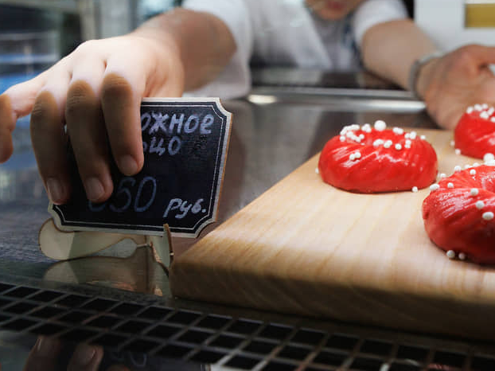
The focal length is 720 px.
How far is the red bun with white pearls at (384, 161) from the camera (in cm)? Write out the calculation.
Edge pixels: (318, 156), (437, 156)
Real size ≈ 7.9 cm
Size in pixels = 437 − 318 = 119 px
Depth = focal length × real size ÷ size in pixels = 720 × 7.9 ÷ 119 = 47.8 cm
